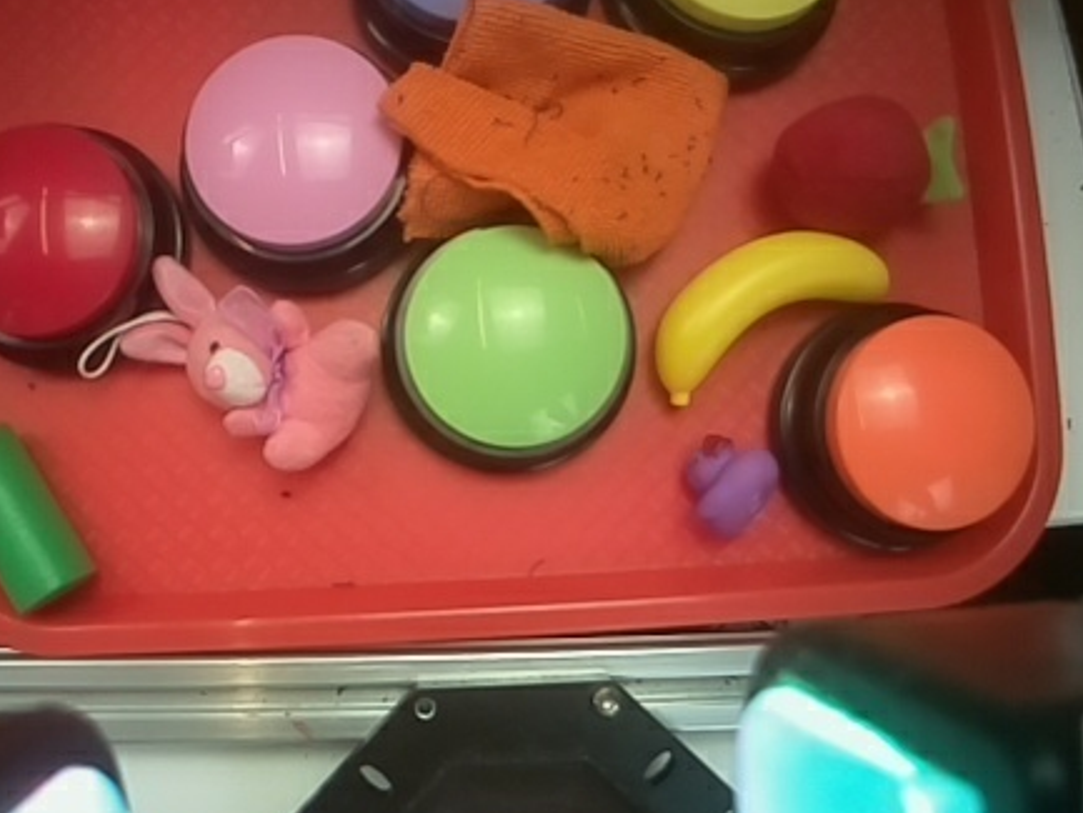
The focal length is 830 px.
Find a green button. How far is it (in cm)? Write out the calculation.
Pixel: (516, 341)
Edges: (398, 294), (620, 410)
Size in pixels = √((620 - 398)² + (410 - 294)²) = 250 px
Physical size ≈ 8.2 cm
Depth = focal length · physical size / size in pixels = 830 · 8.2 / 250 = 27.2 cm
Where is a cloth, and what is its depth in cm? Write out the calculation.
Pixel: (564, 118)
Edges: (382, 97), (703, 178)
Size in pixels = √((703 - 382)² + (178 - 97)²) = 331 px
Physical size ≈ 11.1 cm
Depth = focal length · physical size / size in pixels = 830 · 11.1 / 331 = 27.8 cm
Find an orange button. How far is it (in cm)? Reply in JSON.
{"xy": [926, 419], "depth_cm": 25.9}
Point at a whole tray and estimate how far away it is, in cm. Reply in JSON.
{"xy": [163, 574], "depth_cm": 28.6}
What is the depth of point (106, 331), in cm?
27.9
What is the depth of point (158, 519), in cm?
28.6
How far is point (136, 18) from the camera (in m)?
0.297
